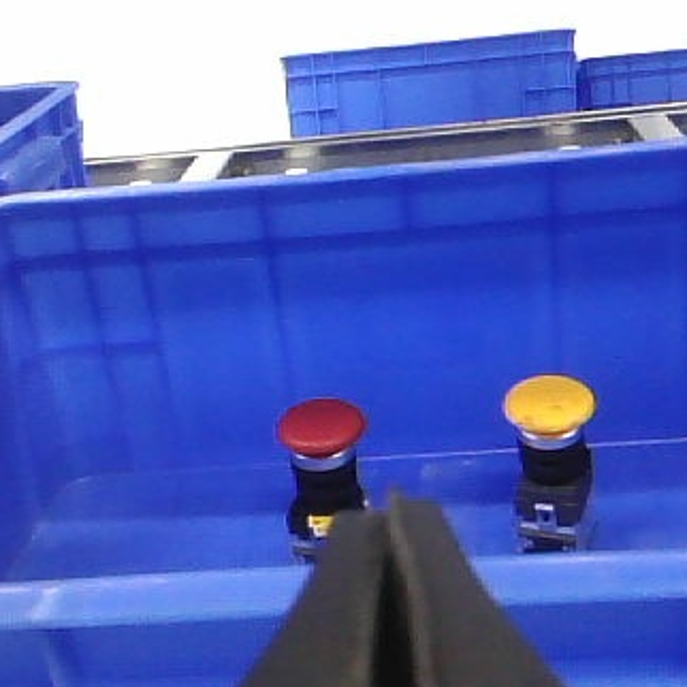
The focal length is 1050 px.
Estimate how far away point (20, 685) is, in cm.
23.1
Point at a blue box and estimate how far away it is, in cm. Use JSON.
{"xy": [513, 75], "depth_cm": 158.1}
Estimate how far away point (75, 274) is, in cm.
53.1
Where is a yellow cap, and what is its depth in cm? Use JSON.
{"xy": [547, 406], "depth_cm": 45.0}
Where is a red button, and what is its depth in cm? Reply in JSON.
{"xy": [323, 427], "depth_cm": 45.8}
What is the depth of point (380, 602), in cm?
9.2
